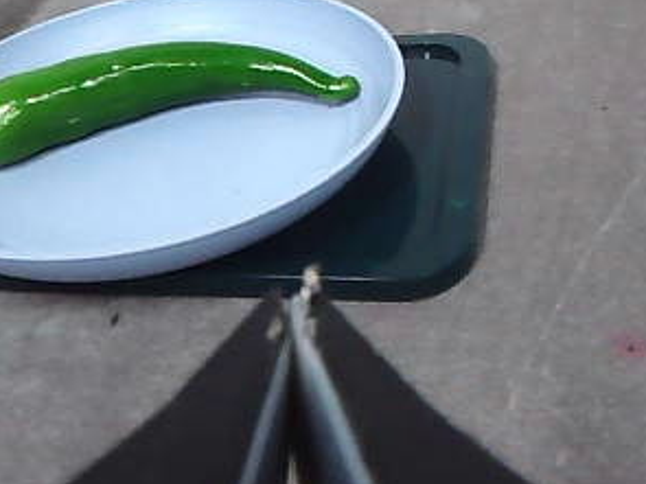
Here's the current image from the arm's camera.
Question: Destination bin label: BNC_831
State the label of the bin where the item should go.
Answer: The item should go to the bin labelled BNC_831.

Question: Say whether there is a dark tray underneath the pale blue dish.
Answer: Yes, the pale blue dish is on a dark tray.

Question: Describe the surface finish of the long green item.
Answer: It is smooth and glossy, with bright white highlights along it.

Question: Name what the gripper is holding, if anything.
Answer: Nothing visible

Question: At what distance from the camera does the pepper near <130, 97> appear (inches)? Just the number.
Answer: 15.3

Question: Straight-line distance, the pepper near <130, 97> to the point at <504, 134> (inches)? Just the number.
Answer: 5.8

